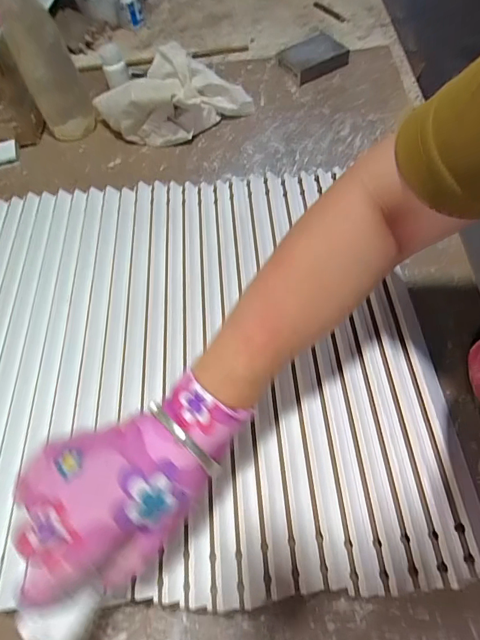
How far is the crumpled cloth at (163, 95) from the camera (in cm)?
56.2
